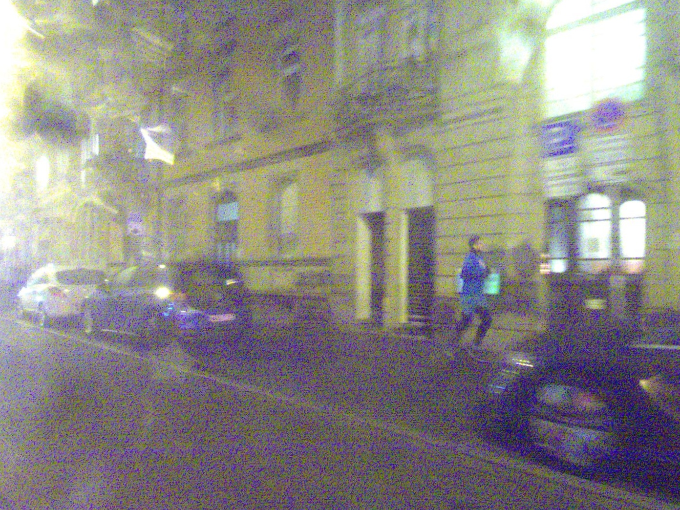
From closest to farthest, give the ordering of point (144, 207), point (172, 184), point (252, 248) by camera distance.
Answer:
point (252, 248), point (172, 184), point (144, 207)

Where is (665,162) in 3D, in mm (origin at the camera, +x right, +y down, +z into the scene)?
(4486, -1235, 6395)

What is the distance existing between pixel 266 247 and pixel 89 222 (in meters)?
12.9

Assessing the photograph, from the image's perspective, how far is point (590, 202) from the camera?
546 centimetres

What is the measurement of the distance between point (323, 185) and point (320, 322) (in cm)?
304

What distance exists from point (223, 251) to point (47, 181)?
1836cm

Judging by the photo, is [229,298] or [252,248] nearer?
[229,298]

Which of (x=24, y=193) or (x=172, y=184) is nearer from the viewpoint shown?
(x=172, y=184)

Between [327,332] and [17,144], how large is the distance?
90.3ft

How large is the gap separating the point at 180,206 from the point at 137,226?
1747mm

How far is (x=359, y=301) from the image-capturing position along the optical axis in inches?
426

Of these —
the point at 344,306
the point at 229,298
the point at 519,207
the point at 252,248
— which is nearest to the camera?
the point at 519,207

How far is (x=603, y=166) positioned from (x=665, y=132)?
6.82 feet

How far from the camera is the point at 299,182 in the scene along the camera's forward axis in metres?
11.9

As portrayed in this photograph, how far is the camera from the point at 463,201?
8485mm

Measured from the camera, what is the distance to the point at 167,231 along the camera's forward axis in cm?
1693

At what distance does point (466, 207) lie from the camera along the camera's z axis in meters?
8.44

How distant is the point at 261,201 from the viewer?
13052mm

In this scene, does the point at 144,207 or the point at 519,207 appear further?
the point at 144,207

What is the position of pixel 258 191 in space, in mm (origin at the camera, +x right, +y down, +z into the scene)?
(-2153, -1628, 13176)

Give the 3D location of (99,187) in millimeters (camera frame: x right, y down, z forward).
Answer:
(-8450, -2295, 17961)

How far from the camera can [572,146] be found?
5539 millimetres

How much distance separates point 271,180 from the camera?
42.1ft
